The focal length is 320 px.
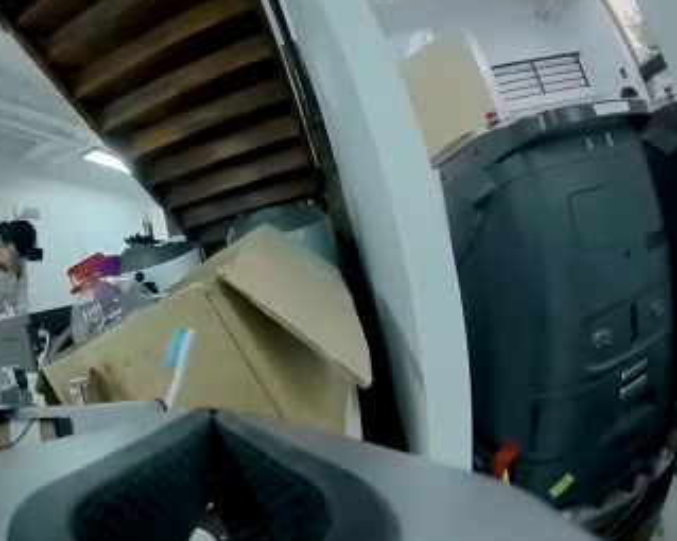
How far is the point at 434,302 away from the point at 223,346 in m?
0.417

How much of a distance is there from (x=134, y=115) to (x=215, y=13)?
790 mm

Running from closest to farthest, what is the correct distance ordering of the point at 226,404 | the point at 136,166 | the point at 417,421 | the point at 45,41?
the point at 226,404
the point at 417,421
the point at 45,41
the point at 136,166

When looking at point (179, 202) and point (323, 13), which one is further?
point (179, 202)

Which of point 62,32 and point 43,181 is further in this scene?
point 43,181

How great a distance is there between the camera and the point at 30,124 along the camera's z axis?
156.0 cm

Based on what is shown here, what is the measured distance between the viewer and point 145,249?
4.600 feet

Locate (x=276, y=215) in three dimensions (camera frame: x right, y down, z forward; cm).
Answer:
(-27.8, -25.9, 147.7)

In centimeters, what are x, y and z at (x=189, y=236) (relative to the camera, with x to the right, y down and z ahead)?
(-125.7, -29.5, 254.4)

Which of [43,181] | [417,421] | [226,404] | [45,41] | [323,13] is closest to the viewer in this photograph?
[226,404]

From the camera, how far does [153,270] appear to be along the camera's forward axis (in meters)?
1.388

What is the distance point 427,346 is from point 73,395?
68.4 cm

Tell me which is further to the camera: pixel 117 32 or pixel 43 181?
pixel 43 181

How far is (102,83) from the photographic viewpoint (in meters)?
1.309

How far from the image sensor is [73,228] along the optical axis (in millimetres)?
2553

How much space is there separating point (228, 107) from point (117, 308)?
1556 millimetres

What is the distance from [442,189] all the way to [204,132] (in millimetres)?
1657

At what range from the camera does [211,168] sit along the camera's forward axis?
2.165 meters

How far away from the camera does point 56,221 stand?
232.5cm

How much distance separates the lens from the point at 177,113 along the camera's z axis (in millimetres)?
1734

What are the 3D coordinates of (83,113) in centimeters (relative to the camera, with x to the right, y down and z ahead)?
(-145.4, -97.6, 138.0)

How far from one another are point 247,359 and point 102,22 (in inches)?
70.72

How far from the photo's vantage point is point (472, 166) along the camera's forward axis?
2.501 ft
